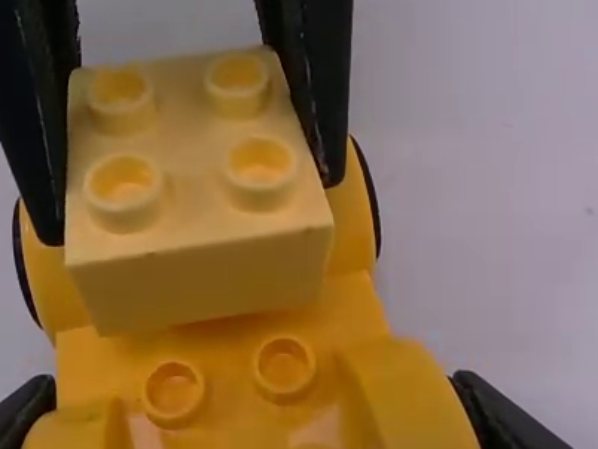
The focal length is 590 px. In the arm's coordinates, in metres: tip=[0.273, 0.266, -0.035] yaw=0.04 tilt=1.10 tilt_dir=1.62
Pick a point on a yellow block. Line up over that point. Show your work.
Yellow block: at (200, 219)
Going straight down, the gripper lands at: (257, 409)
Error right in the image ≈ -0.005 m
Error up in the image ≈ 0.014 m
Image right, in the arm's axes = (cos(yaw), sin(yaw)) = (cos(0.04), sin(0.04)) = (0.999, 0.040)
Image up, in the arm's axes = (-sin(yaw), cos(yaw)) = (-0.040, 0.999)
Move = error right × image right + error up × image up = -0.005 × (0.999, 0.040) + 0.014 × (-0.040, 0.999) = (-0.006, 0.014) m
Target = tip + move = (0.273, 0.266) + (-0.006, 0.014) = (0.267, 0.280) m
Distance to move = √((-0.006)² + 0.014²) = 0.015 m
Lined up to begin with (within 0.02 m)? 0.015 < 0.02, so yes
